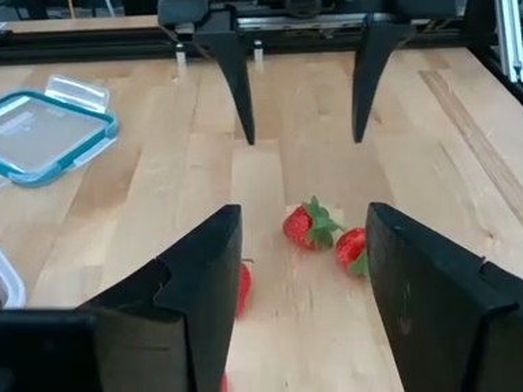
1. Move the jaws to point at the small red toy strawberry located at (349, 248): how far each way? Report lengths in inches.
2.0 inches right, then 4.5 inches down
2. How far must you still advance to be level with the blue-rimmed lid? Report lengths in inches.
13.6 inches
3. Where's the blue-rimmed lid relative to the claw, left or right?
Left
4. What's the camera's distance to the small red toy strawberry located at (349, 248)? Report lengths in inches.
12.2 inches
